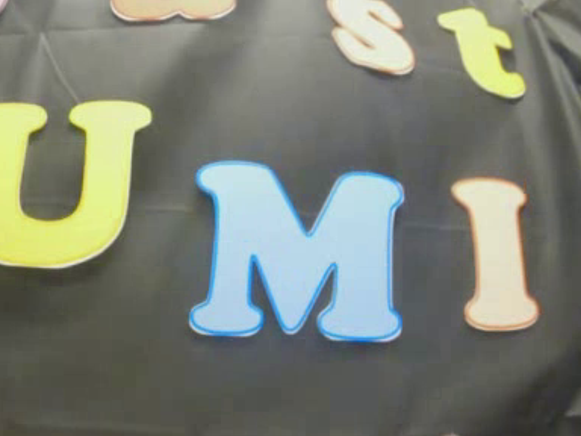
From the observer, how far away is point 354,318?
832 mm

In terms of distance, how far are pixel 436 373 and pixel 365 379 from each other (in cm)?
15.1

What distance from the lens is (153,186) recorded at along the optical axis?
795 millimetres

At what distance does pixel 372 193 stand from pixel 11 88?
707mm

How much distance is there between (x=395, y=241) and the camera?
35.03 inches

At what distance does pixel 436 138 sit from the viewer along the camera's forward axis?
38.81 inches

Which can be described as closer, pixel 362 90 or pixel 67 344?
pixel 67 344

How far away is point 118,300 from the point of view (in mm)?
732

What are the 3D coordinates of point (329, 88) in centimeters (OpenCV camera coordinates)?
(9.7, -28.6, 94.8)

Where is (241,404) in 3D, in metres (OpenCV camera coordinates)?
(-0.063, 0.342, 0.743)

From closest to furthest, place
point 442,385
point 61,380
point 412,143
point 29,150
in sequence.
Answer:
point 61,380, point 29,150, point 442,385, point 412,143

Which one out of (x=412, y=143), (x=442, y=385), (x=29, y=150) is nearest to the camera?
(x=29, y=150)

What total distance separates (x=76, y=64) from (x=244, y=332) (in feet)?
2.090

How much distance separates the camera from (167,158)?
816 mm

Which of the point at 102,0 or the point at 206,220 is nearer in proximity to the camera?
the point at 206,220

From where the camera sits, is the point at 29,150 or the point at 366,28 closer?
the point at 29,150

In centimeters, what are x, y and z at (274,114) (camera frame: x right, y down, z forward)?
(-1.8, -21.6, 89.6)

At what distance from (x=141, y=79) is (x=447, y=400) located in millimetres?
877

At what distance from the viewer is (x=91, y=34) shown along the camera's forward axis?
0.855 m

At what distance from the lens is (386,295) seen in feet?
2.809

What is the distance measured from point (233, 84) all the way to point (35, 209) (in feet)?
1.494

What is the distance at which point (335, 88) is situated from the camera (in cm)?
95.2

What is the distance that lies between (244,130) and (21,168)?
40.3cm
